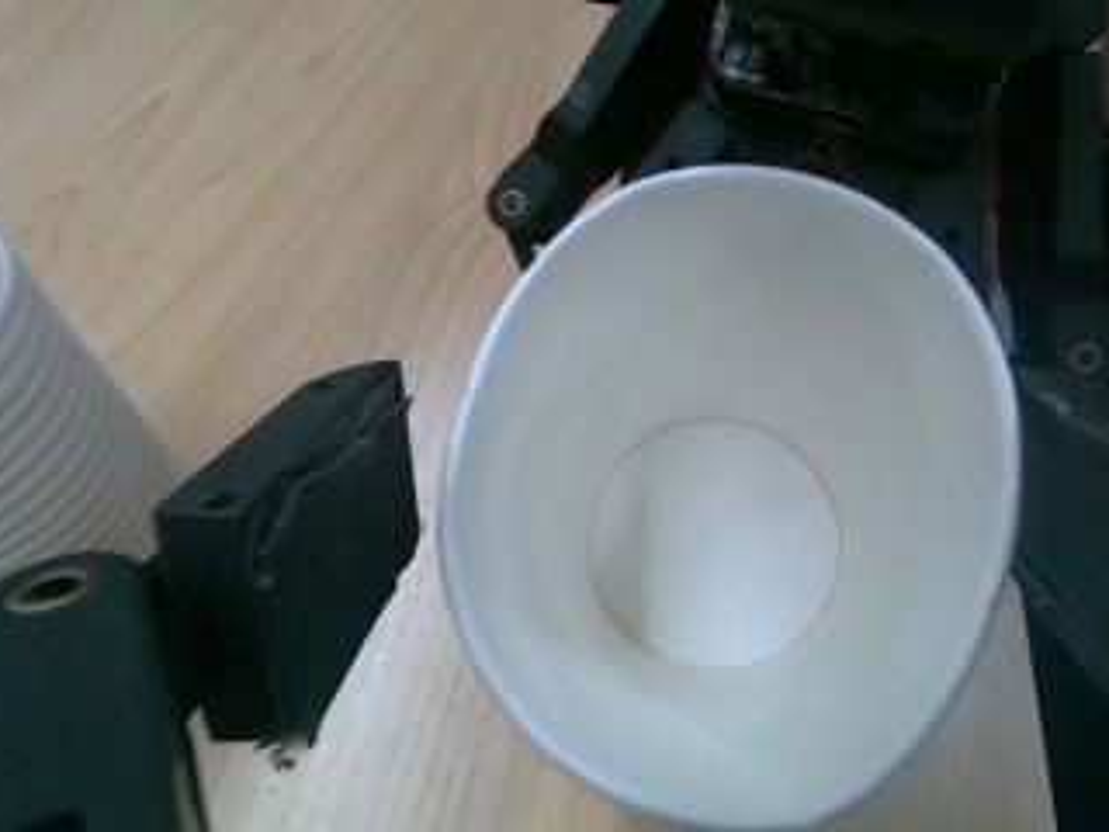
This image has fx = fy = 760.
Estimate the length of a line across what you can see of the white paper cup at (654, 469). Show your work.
Physical size ≈ 6.7 cm
Endpoints: (465, 406), (1001, 585)
Size in the image = √((1001 - 465)² + (585 - 406)²) = 565 px
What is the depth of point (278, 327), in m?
0.28
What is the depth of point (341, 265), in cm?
29.8
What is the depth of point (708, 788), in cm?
9.0
